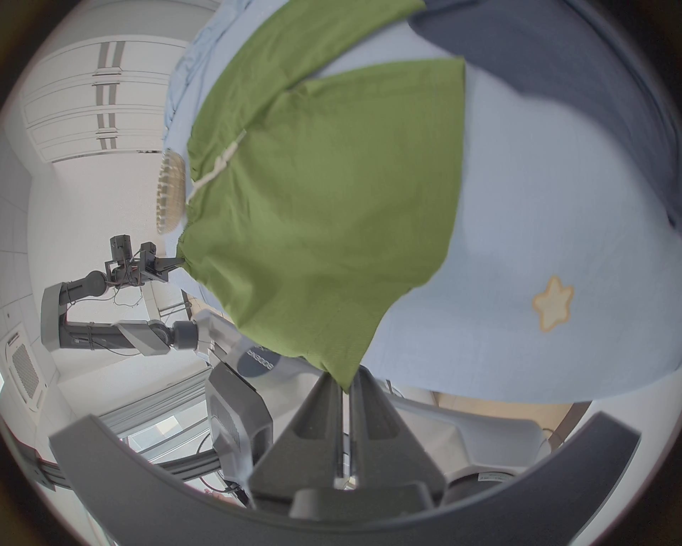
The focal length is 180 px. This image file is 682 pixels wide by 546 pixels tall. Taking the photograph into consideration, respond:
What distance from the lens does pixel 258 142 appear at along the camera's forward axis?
0.583ft

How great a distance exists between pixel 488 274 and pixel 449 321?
0.149 feet

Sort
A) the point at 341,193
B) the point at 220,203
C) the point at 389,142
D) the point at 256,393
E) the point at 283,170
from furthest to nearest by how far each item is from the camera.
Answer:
1. the point at 220,203
2. the point at 256,393
3. the point at 283,170
4. the point at 341,193
5. the point at 389,142

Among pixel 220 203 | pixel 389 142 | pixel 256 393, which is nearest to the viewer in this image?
pixel 389 142

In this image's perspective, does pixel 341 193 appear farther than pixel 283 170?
No

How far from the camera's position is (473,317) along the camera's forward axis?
115 mm

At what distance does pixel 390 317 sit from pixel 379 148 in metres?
0.136

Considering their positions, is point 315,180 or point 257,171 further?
point 257,171

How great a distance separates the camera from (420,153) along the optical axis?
10.5cm

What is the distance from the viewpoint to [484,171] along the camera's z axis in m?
0.091

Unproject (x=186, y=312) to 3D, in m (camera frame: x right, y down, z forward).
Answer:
(-2.874, 0.715, 2.774)

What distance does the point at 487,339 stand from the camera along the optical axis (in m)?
0.111

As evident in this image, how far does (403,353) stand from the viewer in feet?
0.502

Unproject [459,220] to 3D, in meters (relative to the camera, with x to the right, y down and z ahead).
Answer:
(0.080, -0.036, 0.108)

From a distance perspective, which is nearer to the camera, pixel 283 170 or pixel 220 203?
pixel 283 170

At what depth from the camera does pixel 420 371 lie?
14.6 centimetres

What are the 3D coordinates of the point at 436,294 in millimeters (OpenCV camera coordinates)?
(72, 15, 128)

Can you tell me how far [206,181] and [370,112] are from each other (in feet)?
0.981

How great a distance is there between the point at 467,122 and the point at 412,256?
0.104 meters

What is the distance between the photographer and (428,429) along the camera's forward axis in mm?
143

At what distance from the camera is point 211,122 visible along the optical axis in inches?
8.66

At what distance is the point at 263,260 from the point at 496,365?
0.813 feet

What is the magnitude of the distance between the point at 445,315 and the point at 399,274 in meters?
0.049
